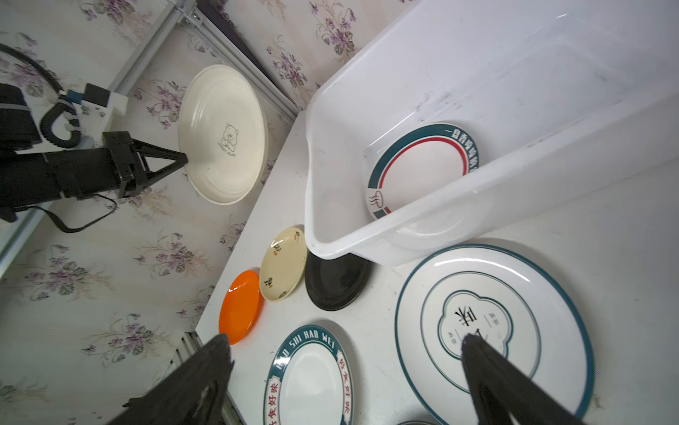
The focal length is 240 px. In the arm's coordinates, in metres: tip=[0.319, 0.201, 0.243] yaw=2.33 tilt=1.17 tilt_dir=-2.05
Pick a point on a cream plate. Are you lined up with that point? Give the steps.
Cream plate: pixel (222, 121)
Going straight down, the gripper lands at: (479, 366)
Error right in the picture ≈ -0.241 m
Error up in the picture ≈ 0.323 m
Picture right, in the arm's axes = (cos(yaw), sin(yaw)) = (cos(2.33), sin(2.33)) = (-0.688, 0.725)
Picture up, in the arm's axes = (-sin(yaw), cos(yaw)) = (-0.725, -0.688)
Move = error right · picture right + error up · picture up = -0.241 · (-0.688, 0.725) + 0.323 · (-0.725, -0.688) = (-0.068, -0.397) m
New position = tip + move = (0.319, 0.201) + (-0.068, -0.397) = (0.251, -0.196) m
Distance to move = √((-0.068)² + (-0.397)²) = 0.403 m
Lined up (within 0.02 m)? 0.403 ≥ 0.02, so no
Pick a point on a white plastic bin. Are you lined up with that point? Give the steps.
White plastic bin: pixel (562, 96)
Going straight down, the gripper lands at: (479, 366)
Error right in the picture ≈ 0.183 m
Error up in the picture ≈ 0.273 m
Picture right, in the arm's axes = (cos(yaw), sin(yaw)) = (cos(2.33), sin(2.33)) = (-0.688, 0.725)
Picture up, in the arm's axes = (-sin(yaw), cos(yaw)) = (-0.725, -0.688)
Move = error right · picture right + error up · picture up = 0.183 · (-0.688, 0.725) + 0.273 · (-0.725, -0.688) = (-0.324, -0.055) m
New position = tip + move = (0.319, 0.201) + (-0.324, -0.055) = (-0.005, 0.146) m
Distance to move = √((-0.324)² + (-0.055)²) = 0.329 m
Lined up (within 0.02 m)? 0.329 ≥ 0.02, so no
